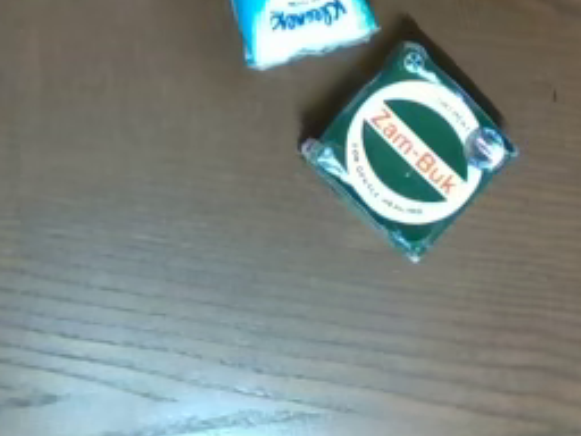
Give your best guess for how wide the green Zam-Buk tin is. 6.0 cm
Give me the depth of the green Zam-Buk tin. 29.0 cm
